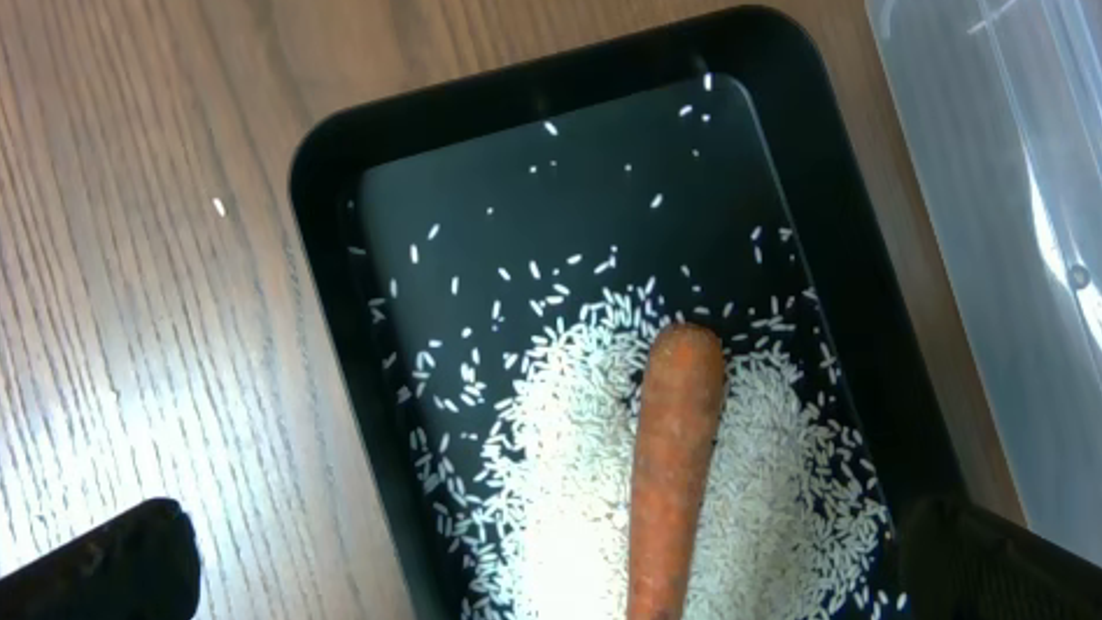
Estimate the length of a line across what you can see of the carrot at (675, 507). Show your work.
True span: about 2.3 cm
Opposite edges: (633, 501), (700, 511)
Apparent span = sqrt((700 - 633)^2 + (511 - 501)^2) = 68 px
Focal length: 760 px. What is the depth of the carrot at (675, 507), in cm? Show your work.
Distance = focal length * true span / apparent span = 760 * 2.3 / 68 = 25.7 cm
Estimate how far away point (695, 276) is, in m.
0.289
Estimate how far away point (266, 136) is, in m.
0.276
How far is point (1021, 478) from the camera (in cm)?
29.6
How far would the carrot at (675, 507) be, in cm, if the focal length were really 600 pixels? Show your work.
Distance = focal length * true span / apparent span = 600 * 2.3 / 68 = 20.3 cm
